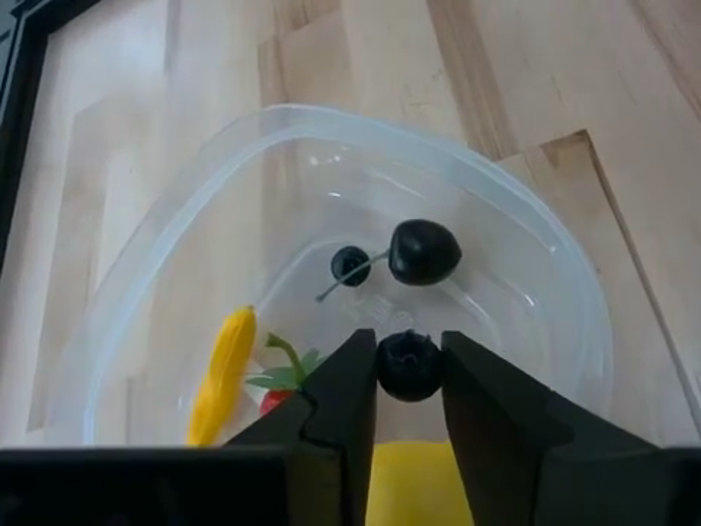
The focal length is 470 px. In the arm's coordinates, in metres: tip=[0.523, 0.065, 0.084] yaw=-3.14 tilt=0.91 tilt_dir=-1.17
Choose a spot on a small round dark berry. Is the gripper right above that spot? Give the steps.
Small round dark berry: at (409, 358)
Where the gripper would land: (409, 350)
Error right in the picture ≈ 0.003 m
Error up in the picture ≈ -0.005 m
Picture right, in the arm's axes = (cos(yaw), sin(yaw)) = (cos(-3.14), sin(-3.14)) = (-1.000, -0.002)
Picture up, in the arm's axes = (-sin(yaw), cos(yaw)) = (0.002, -1.000)
Move = error right × picture right + error up × picture up = 0.003 × (-1.000, -0.002) + (-0.005) × (0.002, -1.000) = (-0.003, 0.005) m
New position = tip + move = (0.523, 0.065) + (-0.003, 0.005) = (0.520, 0.070) m
Length of the move = √((-0.003)² + 0.005²) = 0.006 m
Lined up (within 0.02 m)? 0.006 < 0.02, so yes
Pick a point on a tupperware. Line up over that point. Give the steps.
Tupperware: at (332, 190)
Where the gripper would land: (409, 350)
Error right in the picture ≈ -0.055 m
Error up in the picture ≈ 0.096 m
Picture right, in the arm's axes = (cos(yaw), sin(yaw)) = (cos(-3.14), sin(-3.14)) = (-1.000, -0.002)
Picture up, in the arm's axes = (-sin(yaw), cos(yaw)) = (0.002, -1.000)
Move = error right × picture right + error up × picture up = -0.055 × (-1.000, -0.002) + 0.096 × (0.002, -1.000) = (0.055, -0.096) m
New position = tip + move = (0.523, 0.065) + (0.055, -0.096) = (0.578, -0.031) m
Length of the move = √(0.055² + (-0.096)²) = 0.111 m
Lined up before the move (within 0.02 m)? 0.111 ≥ 0.02, so no
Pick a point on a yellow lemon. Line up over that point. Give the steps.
Yellow lemon: at (405, 482)
Where the gripper would land: (409, 350)
Error right in the picture ≈ -0.013 m
Error up in the picture ≈ -0.027 m
Picture right, in the arm's axes = (cos(yaw), sin(yaw)) = (cos(-3.14), sin(-3.14)) = (-1.000, -0.002)
Picture up, in the arm's axes = (-sin(yaw), cos(yaw)) = (0.002, -1.000)
Move = error right × picture right + error up × picture up = -0.013 × (-1.000, -0.002) + (-0.027) × (0.002, -1.000) = (0.013, 0.027) m
New position = tip + move = (0.523, 0.065) + (0.013, 0.027) = (0.536, 0.092) m
Length of the move = √(0.013² + 0.027²) = 0.030 m
Lined up before the move (within 0.02 m)? 0.030 ≥ 0.02, so no
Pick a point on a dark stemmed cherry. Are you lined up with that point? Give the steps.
Dark stemmed cherry: at (424, 252)
Where the gripper would land: (409, 350)
Error right in the picture ≈ -0.008 m, ignoring height (the point only appears right of the landing spot because of the viewpoint)
Error up in the picture ≈ 0.045 m
Picture right, in the arm's axes = (cos(yaw), sin(yaw)) = (cos(-3.14), sin(-3.14)) = (-1.000, -0.002)
Picture up, in the arm's axes = (-sin(yaw), cos(yaw)) = (0.002, -1.000)
Move = error right × picture right + error up × picture up = -0.008 × (-1.000, -0.002) + 0.045 × (0.002, -1.000) = (0.008, -0.045) m
New position = tip + move = (0.523, 0.065) + (0.008, -0.045) = (0.531, 0.020) m
Length of the move = √(0.008² + (-0.045)²) = 0.046 m
Lined up (within 0.02 m)? 0.046 ≥ 0.02, so no
